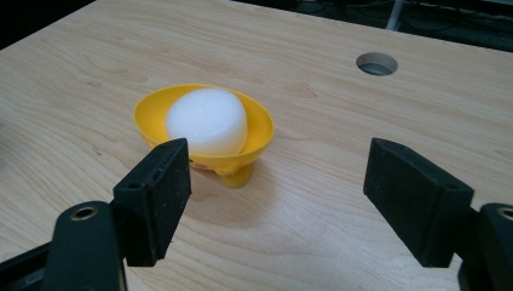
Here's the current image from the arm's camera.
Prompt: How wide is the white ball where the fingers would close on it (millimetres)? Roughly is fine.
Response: 63 mm.

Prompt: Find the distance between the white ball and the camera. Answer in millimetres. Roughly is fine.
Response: 203 mm.

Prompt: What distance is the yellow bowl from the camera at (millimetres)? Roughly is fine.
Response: 199 mm.

